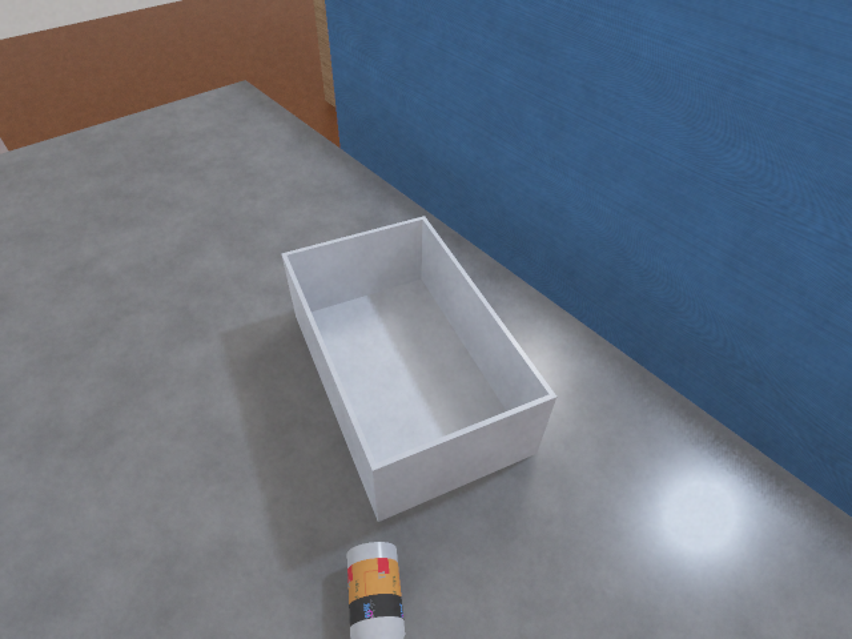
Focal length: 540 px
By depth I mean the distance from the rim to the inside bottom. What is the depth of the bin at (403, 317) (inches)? 4 inches
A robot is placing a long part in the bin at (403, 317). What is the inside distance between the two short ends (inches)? 13 inches
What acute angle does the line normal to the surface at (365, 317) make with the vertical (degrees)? 0°
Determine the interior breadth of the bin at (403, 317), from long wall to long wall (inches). 8 inches
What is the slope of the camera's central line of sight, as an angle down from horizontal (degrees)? 48°
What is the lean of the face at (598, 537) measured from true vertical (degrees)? 90°
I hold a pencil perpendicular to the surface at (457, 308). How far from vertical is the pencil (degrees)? 90°
